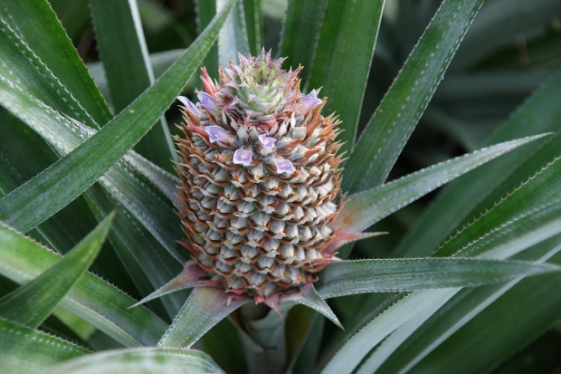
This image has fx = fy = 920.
Depth of the unripe pineapple seen at [259, 178] from the viewer in inches?
=> 18.2
For this image, determine the depth of the pineapple leaf seen at [420, 274]. Give it in inches.
=> 17.4
In this picture, how far from the camera is pixel [440, 27] in inches?
=> 20.3
i need the depth for pixel [373, 159]
Give it in inches.
=> 21.7
How far is the pineapple leaf seen at [420, 274] away from the unripe pineapple seen at [259, 178] in inches?
=> 3.7
How much distance lies between pixel [440, 27] and pixel [196, 143], point to point in inches?
=> 6.1
At what distance from the camera does pixel [107, 160] appear in inches?
=> 17.5
